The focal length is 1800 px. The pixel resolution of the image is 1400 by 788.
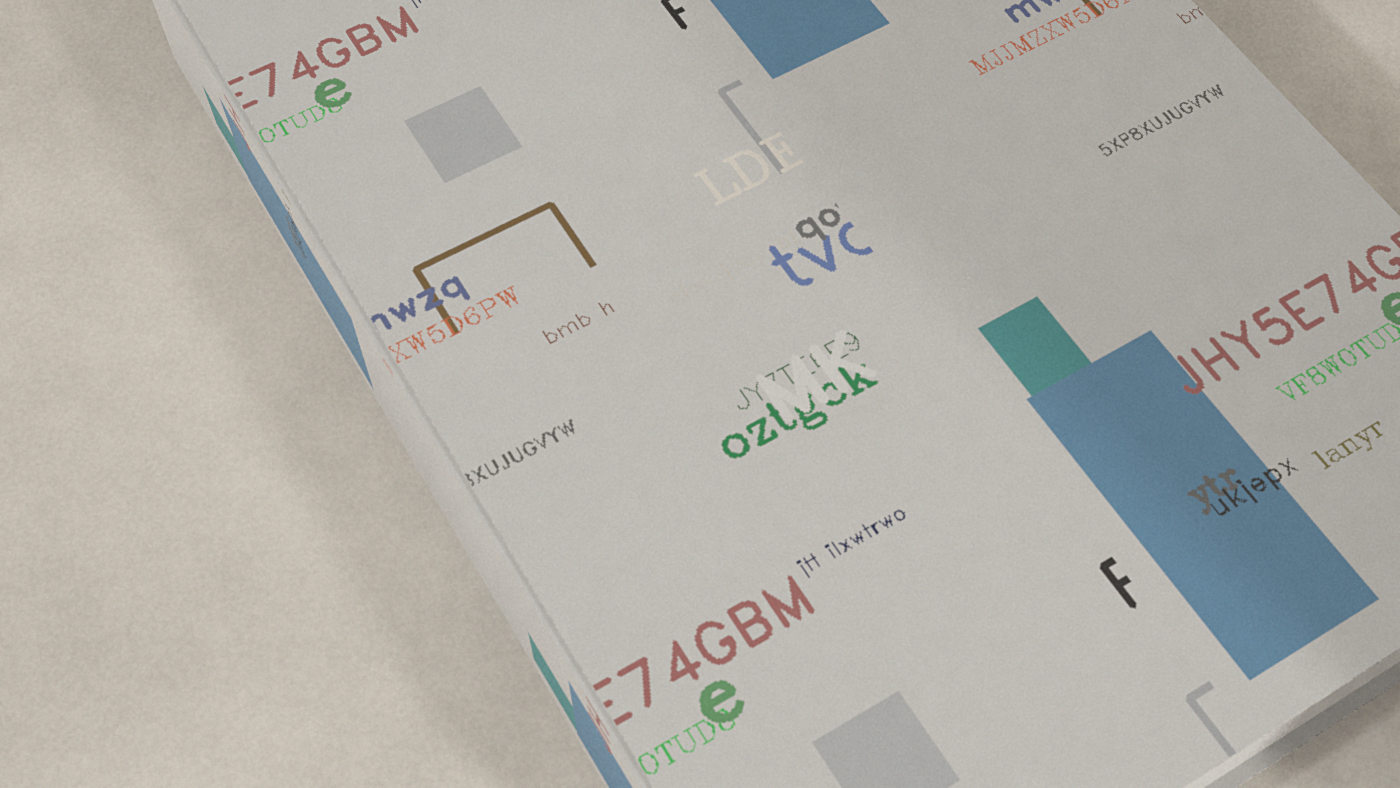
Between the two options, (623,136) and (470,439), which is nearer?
(470,439)

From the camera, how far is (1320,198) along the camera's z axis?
0.233m

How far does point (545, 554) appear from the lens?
8.17 inches

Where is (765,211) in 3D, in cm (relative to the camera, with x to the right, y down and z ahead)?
(0.8, -2.3, 23.1)

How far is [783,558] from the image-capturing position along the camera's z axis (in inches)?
8.17

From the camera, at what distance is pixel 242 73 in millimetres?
242

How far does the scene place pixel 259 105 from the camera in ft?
0.785

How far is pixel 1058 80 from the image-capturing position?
24.2 cm

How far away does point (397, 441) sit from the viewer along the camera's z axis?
0.814 ft

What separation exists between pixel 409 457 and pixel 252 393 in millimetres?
25

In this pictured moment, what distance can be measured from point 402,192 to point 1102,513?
97 mm

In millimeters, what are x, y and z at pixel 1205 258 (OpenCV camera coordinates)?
(64, -17, 228)

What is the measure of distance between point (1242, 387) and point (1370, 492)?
0.063 ft

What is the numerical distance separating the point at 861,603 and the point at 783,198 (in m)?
0.057

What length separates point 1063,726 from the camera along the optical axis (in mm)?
198

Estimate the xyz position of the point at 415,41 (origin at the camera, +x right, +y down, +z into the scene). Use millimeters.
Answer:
(-39, -48, 245)

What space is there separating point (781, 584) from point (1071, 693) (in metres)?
0.034

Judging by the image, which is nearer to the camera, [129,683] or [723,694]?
[723,694]

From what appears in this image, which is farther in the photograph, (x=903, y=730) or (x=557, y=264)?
(x=557, y=264)

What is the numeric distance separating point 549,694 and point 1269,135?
0.391ft

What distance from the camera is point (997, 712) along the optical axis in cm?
19.8
